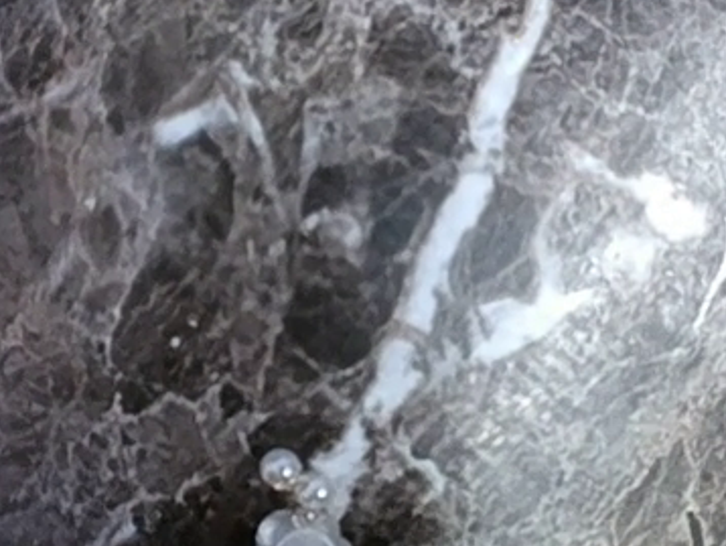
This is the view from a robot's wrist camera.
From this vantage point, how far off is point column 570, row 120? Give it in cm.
9.7 centimetres

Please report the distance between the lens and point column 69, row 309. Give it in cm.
9.3 centimetres

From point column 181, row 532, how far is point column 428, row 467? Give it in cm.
3.9 centimetres

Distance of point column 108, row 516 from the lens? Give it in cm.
9.8 centimetres

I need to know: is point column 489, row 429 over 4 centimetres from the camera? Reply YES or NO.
YES

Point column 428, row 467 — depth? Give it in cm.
10.3 centimetres

